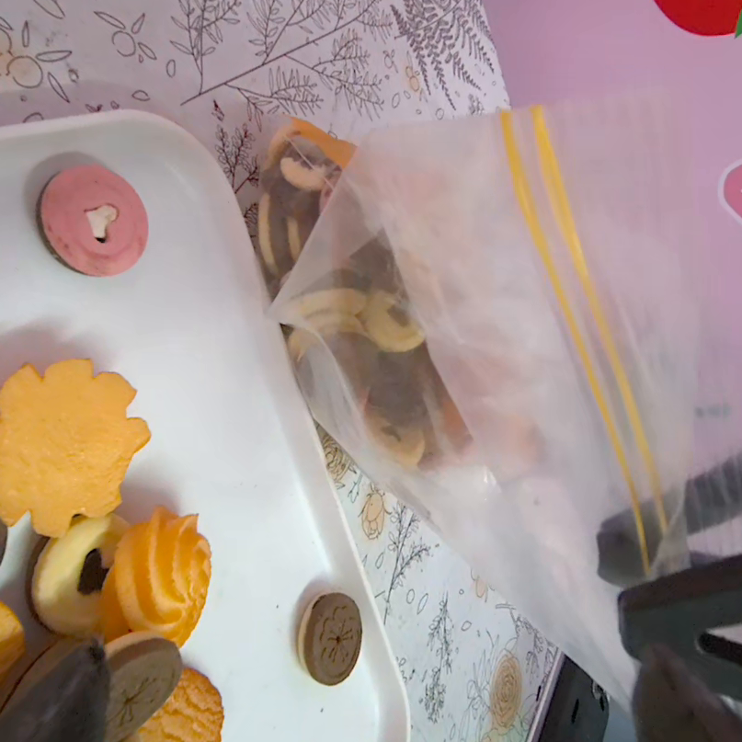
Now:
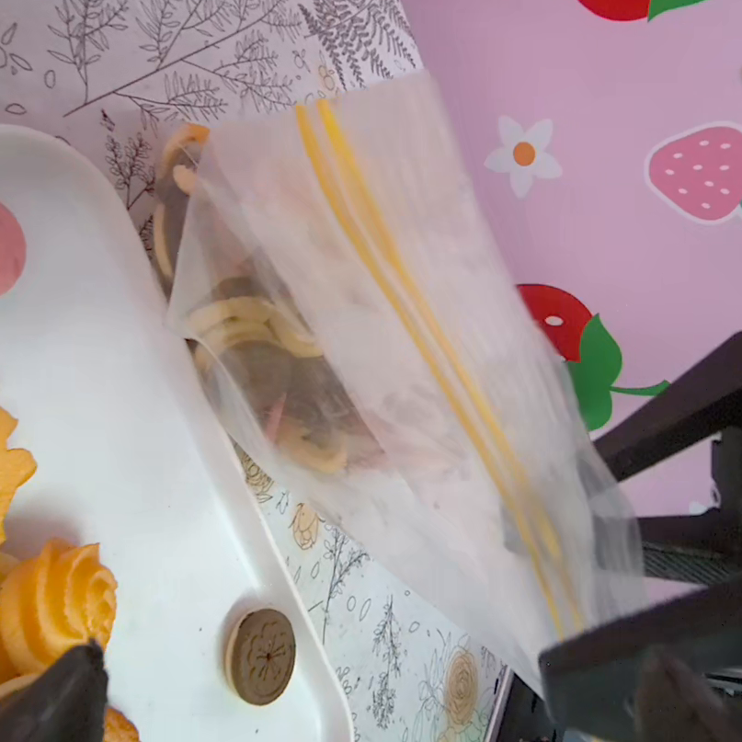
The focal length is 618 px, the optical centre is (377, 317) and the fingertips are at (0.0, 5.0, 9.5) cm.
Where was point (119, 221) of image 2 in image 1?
[228, 207]
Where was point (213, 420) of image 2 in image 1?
[301, 406]
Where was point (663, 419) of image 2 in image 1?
out of view
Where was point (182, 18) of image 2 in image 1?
[287, 15]
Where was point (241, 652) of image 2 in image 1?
[313, 632]
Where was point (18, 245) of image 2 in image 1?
[142, 225]
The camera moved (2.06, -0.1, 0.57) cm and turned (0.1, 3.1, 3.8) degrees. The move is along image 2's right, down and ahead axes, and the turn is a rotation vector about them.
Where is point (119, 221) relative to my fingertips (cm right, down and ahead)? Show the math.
Same point in image 1: (228, 207)
Lens distortion: small
Without the rotation = (228, 207) rotated by (-0.1, -3.1, -3.8) degrees = (185, 218)
Disparity in x = 185 - 119 = 66 px
Pixels from centre = 185 - 377 = -192 px
Depth = (focal length * move right - pixels from centre * move ahead) / disparity = (618 * 2.06 - (-192) * 0.57) / 66 = (1273.08 - (-109.44)) / 66 = 1382.52 / 66 = 20.9 cm
Right of the camera = (x - centre x) * depth / focal length = (119 - 377) * 20.9 / 618 = -8.7 cm
Down from the camera = (y - centre y) * depth / focal length = (221 - 317) * 20.9 / 618 = -3.2 cm
From the fingertips = (right, down, depth) - fingertips = (-8.7, -3.2, 20.9) - (0.0, 5.0, 9.5) = (-8.7, -8.2, 11.4) cm
If I closed now, would that point be between the fingertips? no
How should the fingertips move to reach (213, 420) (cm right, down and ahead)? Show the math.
Same point in image 1: (301, 406)
Lens distortion: small
Without the rotation = (301, 406) rotated by (-0.1, -3.1, -3.8) degrees = (273, 414)
Disparity in x = 273 - 213 = 60 px
Pixels from centre = 273 - 377 = -104 px
Depth = (focal length * move right - pixels from centre * move ahead) / disparity = (618 * 2.06 - (-104) * 0.57) / 60 = (1273.08 - (-59.28)) / 60 = 1332.36 / 60 = 22.2 cm
Right of the camera: about -5.9 cm
Down from the camera: about 3.5 cm
From the fingertips = (right, down, depth) - fingertips = (-5.9, 3.5, 22.2) - (0.0, 5.0, 9.5) = (-5.9, -1.5, 12.7) cm
If I closed now, would that point be between the fingertips? no
